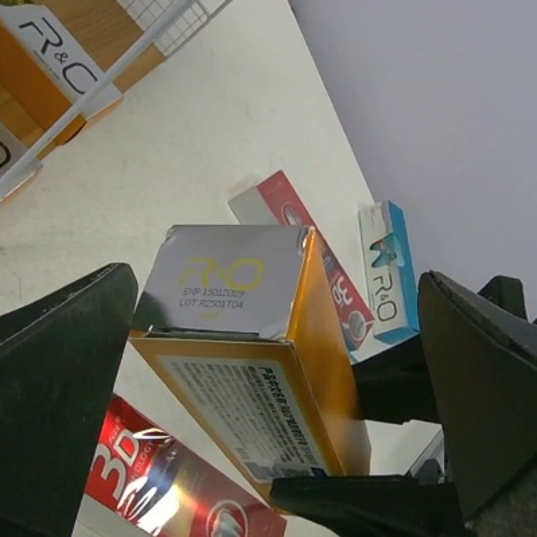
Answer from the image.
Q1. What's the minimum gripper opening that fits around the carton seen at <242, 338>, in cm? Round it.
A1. Best guess: 6 cm.

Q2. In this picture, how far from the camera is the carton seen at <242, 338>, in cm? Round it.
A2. The camera is 13 cm from the carton seen at <242, 338>.

